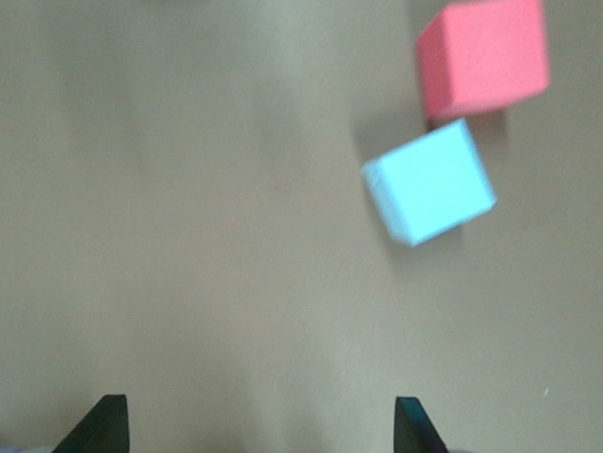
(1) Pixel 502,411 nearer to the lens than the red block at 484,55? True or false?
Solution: false
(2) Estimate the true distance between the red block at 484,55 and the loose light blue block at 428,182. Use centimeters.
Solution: about 8.8 centimeters
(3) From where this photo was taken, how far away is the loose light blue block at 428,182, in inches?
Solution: about 11.8 inches
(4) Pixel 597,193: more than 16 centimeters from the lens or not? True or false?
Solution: true
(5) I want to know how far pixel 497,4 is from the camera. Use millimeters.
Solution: about 295 millimeters
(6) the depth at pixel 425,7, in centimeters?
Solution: about 35.2 centimeters
